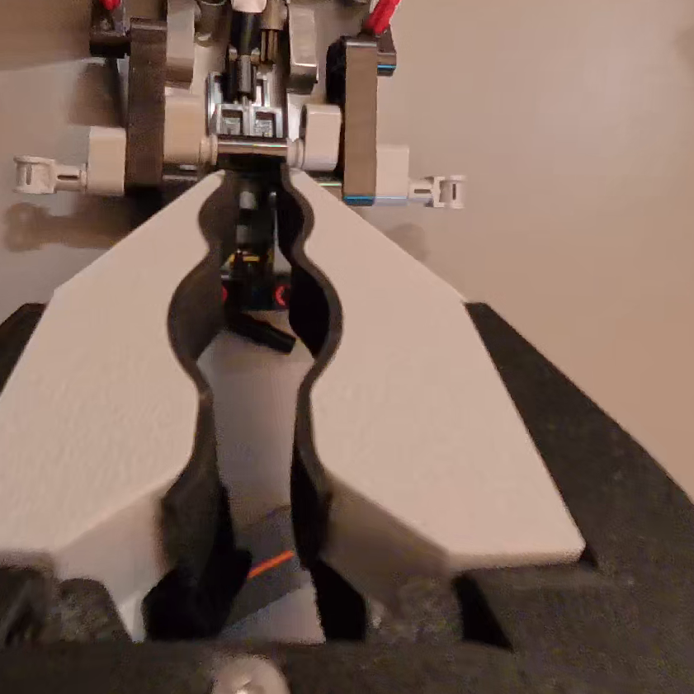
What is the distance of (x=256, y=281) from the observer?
150 mm

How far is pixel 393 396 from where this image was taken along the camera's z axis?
0.273 ft

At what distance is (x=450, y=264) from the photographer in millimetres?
181

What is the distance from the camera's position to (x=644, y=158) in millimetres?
206

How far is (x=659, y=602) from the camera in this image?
0.225 feet

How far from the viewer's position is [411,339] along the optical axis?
0.091 meters

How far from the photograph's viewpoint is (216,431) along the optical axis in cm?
15.4

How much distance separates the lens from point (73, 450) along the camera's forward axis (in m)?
0.072
